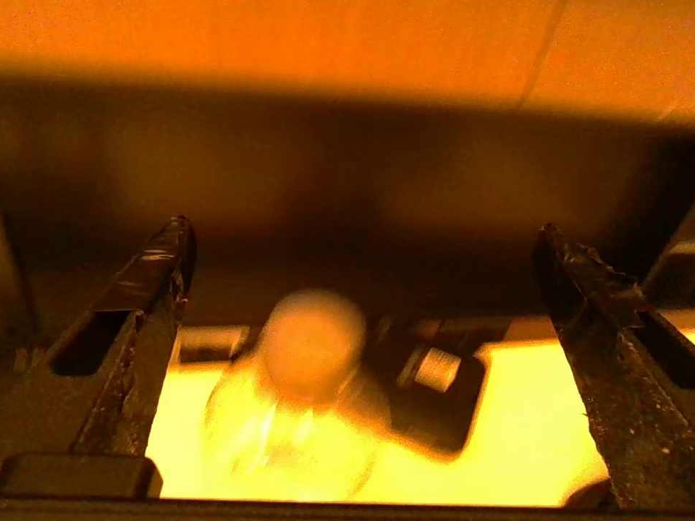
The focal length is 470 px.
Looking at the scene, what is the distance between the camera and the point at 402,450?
0.34 metres

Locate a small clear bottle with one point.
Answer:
(300, 391)

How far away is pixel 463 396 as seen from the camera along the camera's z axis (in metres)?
0.40

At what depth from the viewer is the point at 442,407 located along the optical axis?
0.38 metres

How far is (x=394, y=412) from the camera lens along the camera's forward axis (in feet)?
1.21
